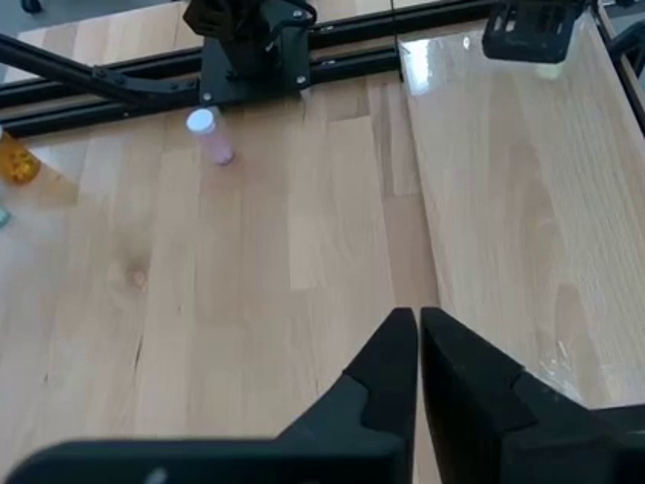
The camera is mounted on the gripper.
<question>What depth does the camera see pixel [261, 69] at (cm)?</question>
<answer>approximately 55.7 centimeters</answer>
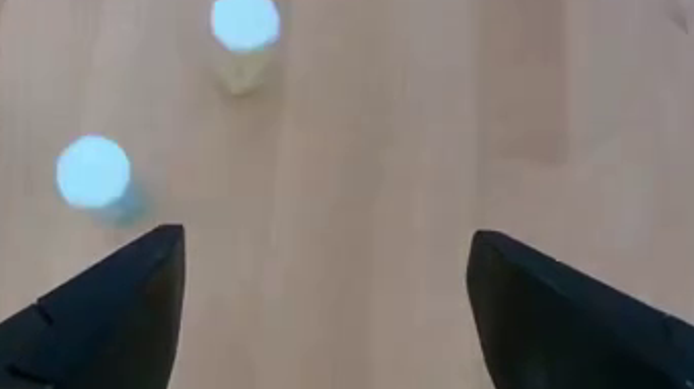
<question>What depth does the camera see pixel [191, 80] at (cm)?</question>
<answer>approximately 30.7 centimeters</answer>
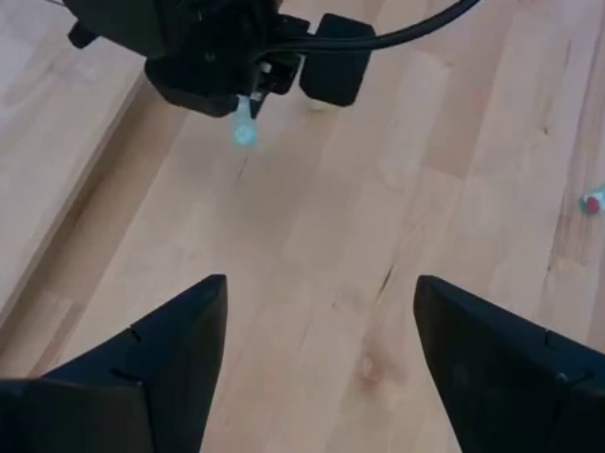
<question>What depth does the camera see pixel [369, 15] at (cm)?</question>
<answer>approximately 48.8 centimeters</answer>
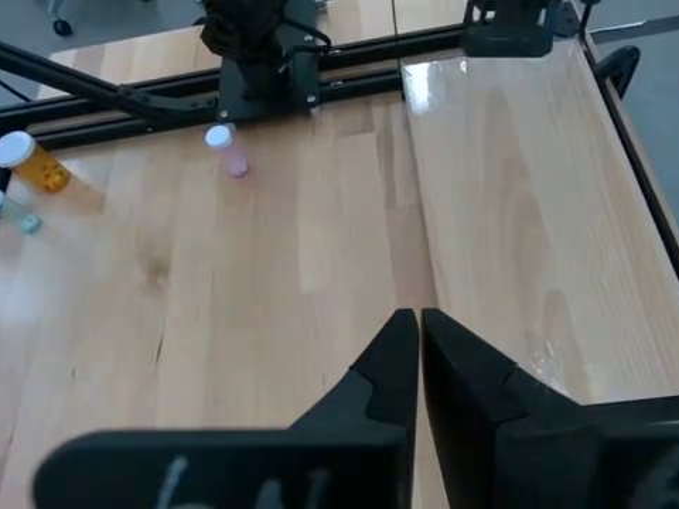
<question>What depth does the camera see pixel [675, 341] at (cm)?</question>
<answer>approximately 32.3 centimeters</answer>
